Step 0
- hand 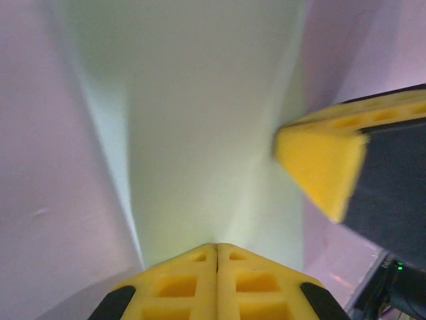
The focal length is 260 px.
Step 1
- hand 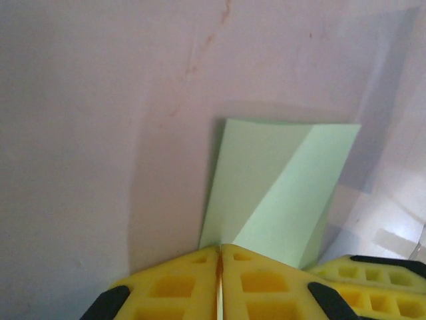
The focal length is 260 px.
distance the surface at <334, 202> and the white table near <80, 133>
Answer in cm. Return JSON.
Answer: {"value_cm": 14.7}
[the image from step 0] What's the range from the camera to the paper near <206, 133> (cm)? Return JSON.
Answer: {"value_cm": 9.0}
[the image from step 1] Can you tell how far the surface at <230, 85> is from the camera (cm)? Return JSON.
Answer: {"value_cm": 7.7}
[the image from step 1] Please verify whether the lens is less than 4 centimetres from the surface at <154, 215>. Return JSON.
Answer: {"value": false}
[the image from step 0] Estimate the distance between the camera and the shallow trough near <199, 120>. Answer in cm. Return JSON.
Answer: {"value_cm": 8.7}
